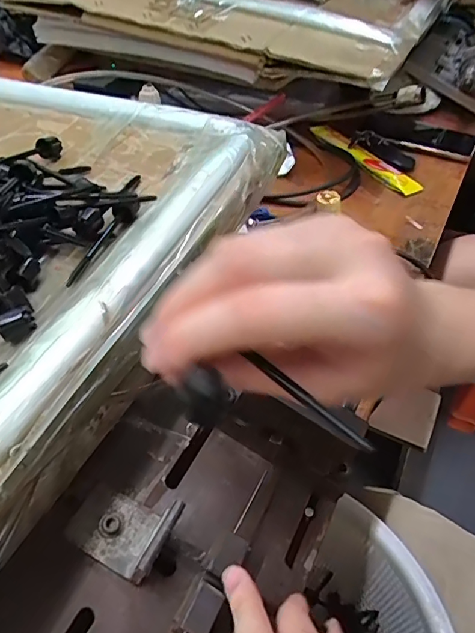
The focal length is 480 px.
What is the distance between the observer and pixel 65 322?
0.242 meters

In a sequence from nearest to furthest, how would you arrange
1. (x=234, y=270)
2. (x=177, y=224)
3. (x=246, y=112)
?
(x=234, y=270), (x=177, y=224), (x=246, y=112)

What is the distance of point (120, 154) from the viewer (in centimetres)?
38.9

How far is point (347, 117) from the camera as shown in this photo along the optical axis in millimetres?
689

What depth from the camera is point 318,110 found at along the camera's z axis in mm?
716

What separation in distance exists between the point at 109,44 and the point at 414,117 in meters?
0.492

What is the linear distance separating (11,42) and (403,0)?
0.694m

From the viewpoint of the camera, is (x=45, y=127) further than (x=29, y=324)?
Yes

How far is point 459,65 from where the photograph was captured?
2.324 ft

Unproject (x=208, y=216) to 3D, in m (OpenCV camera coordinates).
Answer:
(-0.019, -0.066, 0.319)

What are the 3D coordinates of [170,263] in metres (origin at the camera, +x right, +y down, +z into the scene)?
(-0.040, -0.031, 0.285)

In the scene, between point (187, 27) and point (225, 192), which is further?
point (187, 27)

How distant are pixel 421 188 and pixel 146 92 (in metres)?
0.394

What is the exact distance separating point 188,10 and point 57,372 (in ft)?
2.037

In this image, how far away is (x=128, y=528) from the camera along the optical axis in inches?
10.55

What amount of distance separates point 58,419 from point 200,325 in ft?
0.351

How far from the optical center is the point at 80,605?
0.809 feet

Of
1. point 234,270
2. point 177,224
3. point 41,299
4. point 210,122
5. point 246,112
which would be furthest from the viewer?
point 246,112

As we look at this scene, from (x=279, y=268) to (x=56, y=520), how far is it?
19.9 centimetres

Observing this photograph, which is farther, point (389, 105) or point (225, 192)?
point (389, 105)

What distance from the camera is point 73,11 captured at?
682mm

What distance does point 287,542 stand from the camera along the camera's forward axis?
0.972ft

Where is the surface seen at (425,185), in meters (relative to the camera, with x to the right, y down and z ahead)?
(0.237, -0.165, 0.607)
